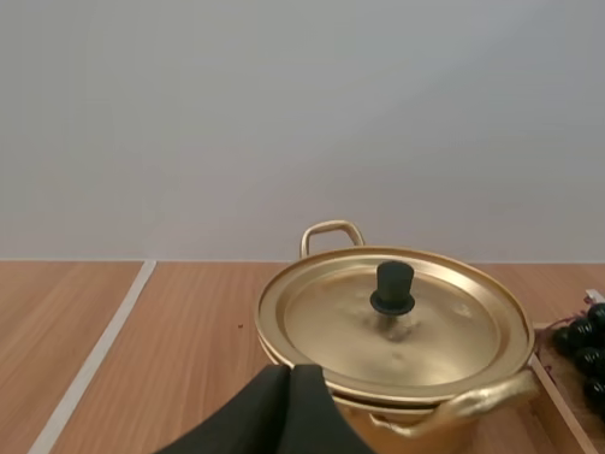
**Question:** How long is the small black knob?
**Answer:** 3.5 centimeters.

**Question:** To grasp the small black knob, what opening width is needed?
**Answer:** 2.1 centimeters.

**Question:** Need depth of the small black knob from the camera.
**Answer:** 28.0 centimeters.

